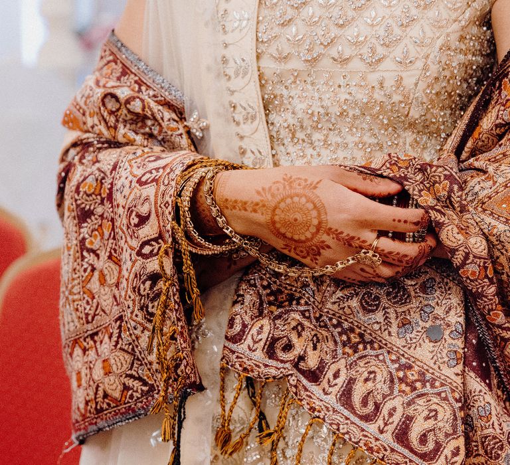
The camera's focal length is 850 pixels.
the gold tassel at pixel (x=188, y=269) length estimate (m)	0.10
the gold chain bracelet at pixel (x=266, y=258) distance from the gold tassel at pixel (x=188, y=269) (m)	0.06
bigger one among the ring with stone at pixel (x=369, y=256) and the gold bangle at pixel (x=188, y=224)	gold bangle
